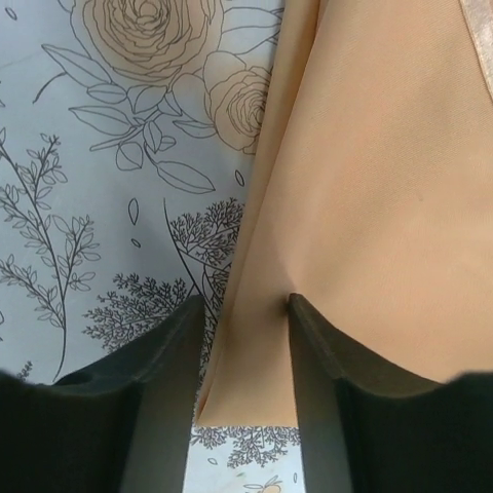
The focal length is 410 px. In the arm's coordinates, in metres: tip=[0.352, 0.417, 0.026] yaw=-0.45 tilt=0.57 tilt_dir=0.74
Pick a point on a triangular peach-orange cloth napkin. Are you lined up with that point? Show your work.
Triangular peach-orange cloth napkin: pixel (411, 204)
Where the gripper would land: (244, 302)
Offset right in the picture: about 0.065 m
Offset up in the picture: about 0.034 m
Picture right, in the arm's axes = (cos(yaw), sin(yaw)) = (cos(-0.45), sin(-0.45)) = (0.900, -0.435)
Picture up, in the arm's axes = (-sin(yaw), cos(yaw)) = (0.435, 0.900)
Move = offset right * picture right + offset up * picture up = 0.065 * (0.900, -0.435) + 0.034 * (0.435, 0.900) = (0.073, 0.002) m
New position = tip + move = (0.352, 0.417) + (0.073, 0.002) = (0.425, 0.419) m
Distance to move = sqrt(0.073^2 + 0.002^2) = 0.073 m
Lined up (within 0.02 m)? 0.073 >= 0.02, so no
